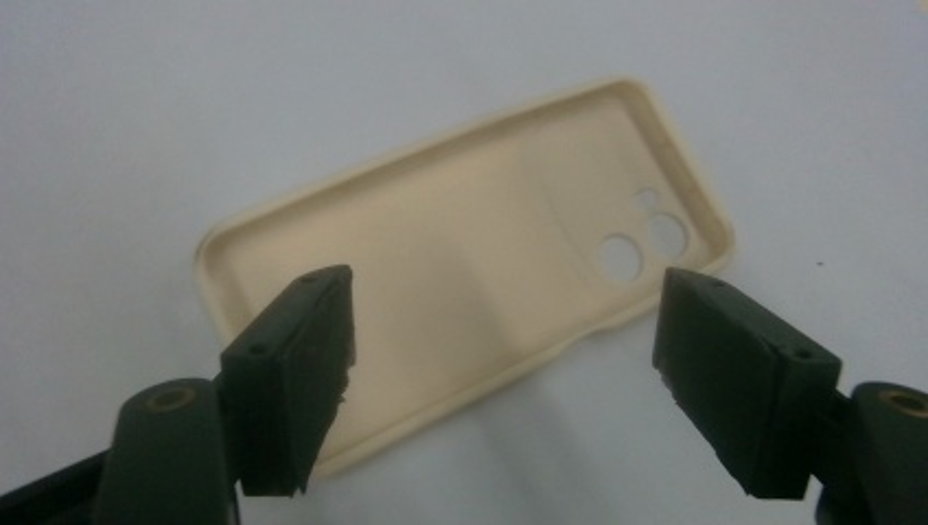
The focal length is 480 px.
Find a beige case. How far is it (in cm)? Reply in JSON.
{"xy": [482, 226], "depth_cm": 16.7}
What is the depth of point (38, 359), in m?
0.137
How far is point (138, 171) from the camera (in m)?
0.154
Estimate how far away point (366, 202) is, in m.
0.163
